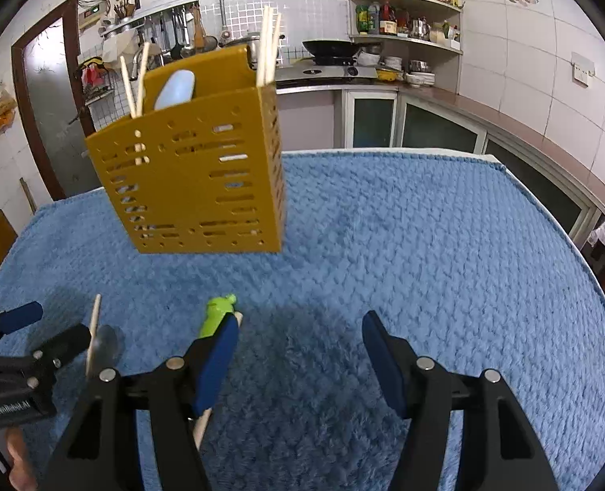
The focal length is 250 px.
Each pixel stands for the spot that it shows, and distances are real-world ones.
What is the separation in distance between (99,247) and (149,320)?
15.4 centimetres

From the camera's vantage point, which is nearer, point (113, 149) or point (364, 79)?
point (113, 149)

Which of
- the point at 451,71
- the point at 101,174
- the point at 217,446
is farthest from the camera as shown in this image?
the point at 451,71

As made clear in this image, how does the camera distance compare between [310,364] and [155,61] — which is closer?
[310,364]

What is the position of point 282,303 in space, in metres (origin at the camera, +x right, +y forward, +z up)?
(-0.014, 0.167, -0.040)

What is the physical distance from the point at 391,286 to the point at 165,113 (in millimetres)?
196

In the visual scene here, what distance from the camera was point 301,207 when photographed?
248 mm

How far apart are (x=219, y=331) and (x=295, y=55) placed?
5.412ft

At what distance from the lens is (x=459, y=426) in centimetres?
9.3

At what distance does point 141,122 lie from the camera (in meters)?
0.123

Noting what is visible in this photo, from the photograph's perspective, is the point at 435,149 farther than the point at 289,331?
Yes

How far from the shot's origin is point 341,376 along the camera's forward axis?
12.8 cm

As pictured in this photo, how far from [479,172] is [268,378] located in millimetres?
403

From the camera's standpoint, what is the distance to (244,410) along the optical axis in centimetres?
11.4

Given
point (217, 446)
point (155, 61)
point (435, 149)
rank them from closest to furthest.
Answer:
point (217, 446), point (435, 149), point (155, 61)

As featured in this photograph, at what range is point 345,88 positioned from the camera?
93.1 cm

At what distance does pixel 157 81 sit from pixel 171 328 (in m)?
0.215

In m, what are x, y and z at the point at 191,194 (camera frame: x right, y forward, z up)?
(-0.081, 0.166, 0.037)

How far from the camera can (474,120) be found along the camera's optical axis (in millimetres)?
666

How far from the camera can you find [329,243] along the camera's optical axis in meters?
0.208

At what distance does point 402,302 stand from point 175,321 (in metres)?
0.164

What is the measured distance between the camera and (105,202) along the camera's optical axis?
11.94 inches

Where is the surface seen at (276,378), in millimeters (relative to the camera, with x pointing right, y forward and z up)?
(-15, 129, -78)
